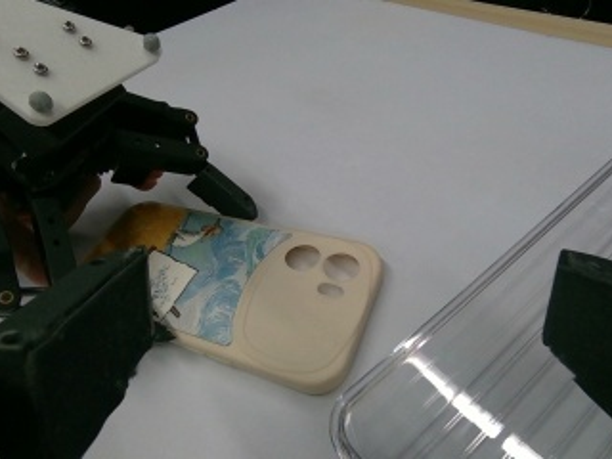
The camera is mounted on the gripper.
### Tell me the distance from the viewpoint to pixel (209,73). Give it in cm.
Pixel (209,73) sits about 42.9 centimetres away.

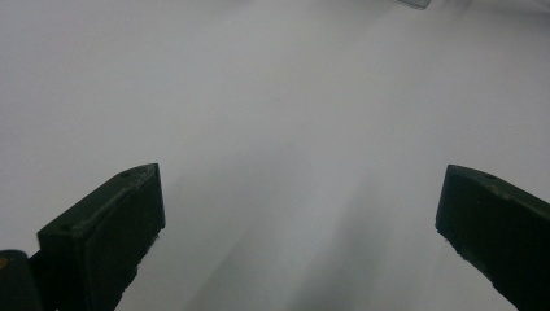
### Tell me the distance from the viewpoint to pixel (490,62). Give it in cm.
Pixel (490,62) sits about 23.5 centimetres away.

